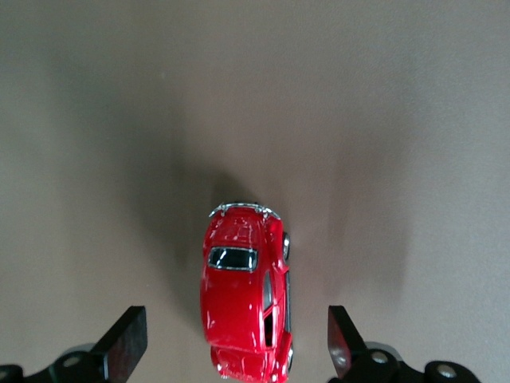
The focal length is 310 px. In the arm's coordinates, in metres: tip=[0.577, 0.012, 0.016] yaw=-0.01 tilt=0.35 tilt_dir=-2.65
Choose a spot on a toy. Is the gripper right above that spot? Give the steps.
Toy: at (245, 303)
Spot straight below the gripper: (238, 311)
Error right in the picture ≈ 0.009 m
Error up in the picture ≈ 0.014 m
Picture right, in the arm's axes = (cos(yaw), sin(yaw)) = (cos(-0.01), sin(-0.01)) = (1.000, -0.010)
Picture up, in the arm's axes = (-sin(yaw), cos(yaw)) = (0.010, 1.000)
Move = error right × picture right + error up × picture up = 0.009 × (1.000, -0.010) + 0.014 × (0.010, 1.000) = (0.009, 0.014) m
Goal = tip + move = (0.577, 0.012) + (0.009, 0.014) = (0.586, 0.026) m
Length of the move = √(0.009² + 0.014²) = 0.017 m
Lined up (within 0.02 m)? 0.017 < 0.02, so yes
